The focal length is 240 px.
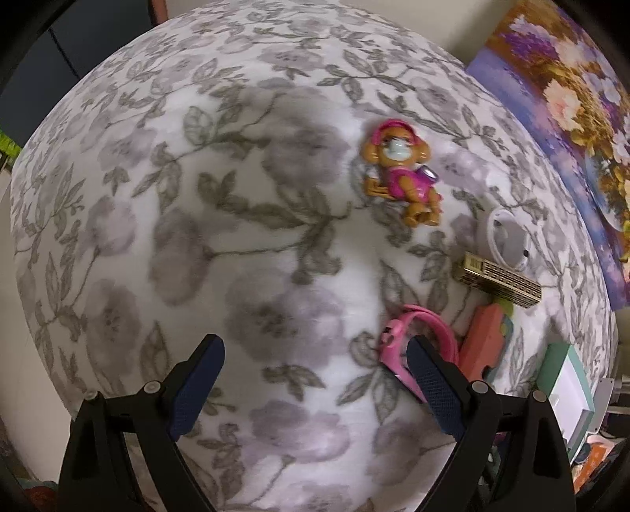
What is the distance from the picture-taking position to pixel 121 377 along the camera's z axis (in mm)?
121

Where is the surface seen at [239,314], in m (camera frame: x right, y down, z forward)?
(-0.045, 0.027, 0.139)

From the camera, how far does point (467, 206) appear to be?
172 millimetres

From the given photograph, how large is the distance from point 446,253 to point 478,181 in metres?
0.09

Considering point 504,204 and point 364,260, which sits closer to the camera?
point 364,260

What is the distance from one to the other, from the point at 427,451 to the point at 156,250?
0.25 metres

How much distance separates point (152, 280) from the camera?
136 mm

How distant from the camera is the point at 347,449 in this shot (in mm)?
130

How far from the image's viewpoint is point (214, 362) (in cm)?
9.7

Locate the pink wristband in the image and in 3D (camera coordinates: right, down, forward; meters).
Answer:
(393, 351), at (0.046, 0.047, 0.129)

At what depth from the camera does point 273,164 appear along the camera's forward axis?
0.16 m

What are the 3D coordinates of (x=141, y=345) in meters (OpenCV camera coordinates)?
(-0.117, 0.051, 0.127)

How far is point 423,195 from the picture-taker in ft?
0.47

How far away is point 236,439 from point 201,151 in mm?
207

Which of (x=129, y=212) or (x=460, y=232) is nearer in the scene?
(x=129, y=212)

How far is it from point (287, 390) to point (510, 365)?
196mm

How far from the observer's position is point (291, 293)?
14.5cm

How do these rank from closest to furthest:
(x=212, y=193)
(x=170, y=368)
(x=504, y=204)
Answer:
(x=170, y=368), (x=212, y=193), (x=504, y=204)

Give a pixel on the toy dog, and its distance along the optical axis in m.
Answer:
(401, 173), 0.143 m
